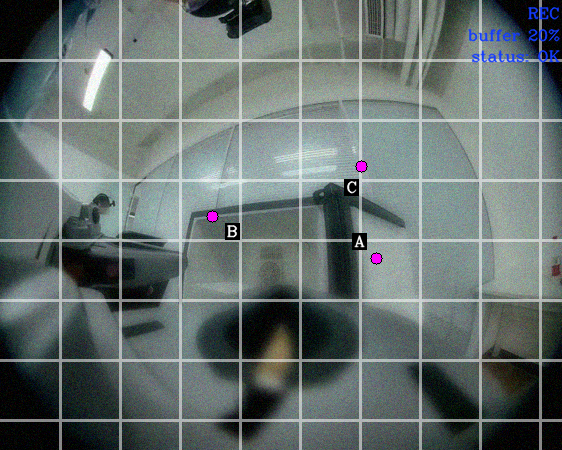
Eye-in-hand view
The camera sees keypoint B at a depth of 363 millimeters.
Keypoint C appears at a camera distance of 735 millimeters.
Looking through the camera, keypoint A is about 237 millimeters away.
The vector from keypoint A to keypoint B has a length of 426 millimeters.
